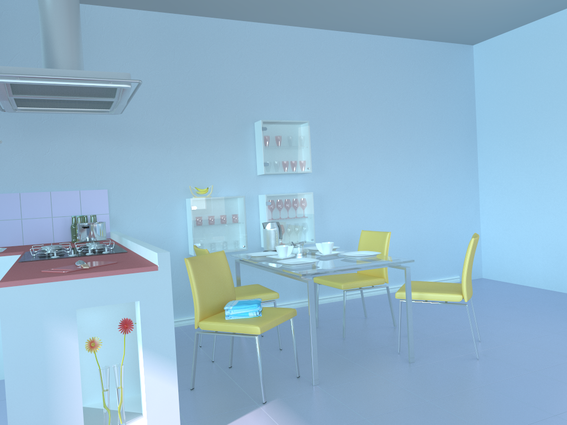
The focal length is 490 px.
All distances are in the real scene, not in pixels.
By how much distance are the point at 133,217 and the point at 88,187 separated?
0.40m

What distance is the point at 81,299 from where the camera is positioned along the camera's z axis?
182 centimetres

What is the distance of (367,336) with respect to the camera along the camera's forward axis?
11.2ft

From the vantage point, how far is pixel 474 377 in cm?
257

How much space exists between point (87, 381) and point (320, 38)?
3.49 m

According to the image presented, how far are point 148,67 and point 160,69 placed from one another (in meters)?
0.09

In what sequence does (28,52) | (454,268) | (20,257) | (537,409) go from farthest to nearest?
(454,268) > (28,52) > (20,257) > (537,409)

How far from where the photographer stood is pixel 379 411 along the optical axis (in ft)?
7.29

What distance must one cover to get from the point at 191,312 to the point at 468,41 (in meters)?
3.88

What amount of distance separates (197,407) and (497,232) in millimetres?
3853

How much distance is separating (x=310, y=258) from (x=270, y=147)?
1284 mm

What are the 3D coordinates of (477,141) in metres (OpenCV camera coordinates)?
(2.08, -0.76, 5.27)

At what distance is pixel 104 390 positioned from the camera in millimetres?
1899

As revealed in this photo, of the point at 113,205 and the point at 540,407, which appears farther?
the point at 113,205

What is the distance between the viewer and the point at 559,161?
4.37 m

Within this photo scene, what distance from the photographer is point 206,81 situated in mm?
4035

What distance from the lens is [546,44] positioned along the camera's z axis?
4433 millimetres

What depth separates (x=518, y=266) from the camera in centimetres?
486

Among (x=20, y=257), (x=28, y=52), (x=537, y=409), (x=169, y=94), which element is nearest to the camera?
(x=537, y=409)

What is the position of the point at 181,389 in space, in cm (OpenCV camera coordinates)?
(-54, 94, 262)

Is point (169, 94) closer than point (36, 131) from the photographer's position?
No

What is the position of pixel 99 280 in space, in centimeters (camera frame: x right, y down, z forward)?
(-69, 26, 185)

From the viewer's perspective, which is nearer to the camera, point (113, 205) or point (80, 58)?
point (80, 58)
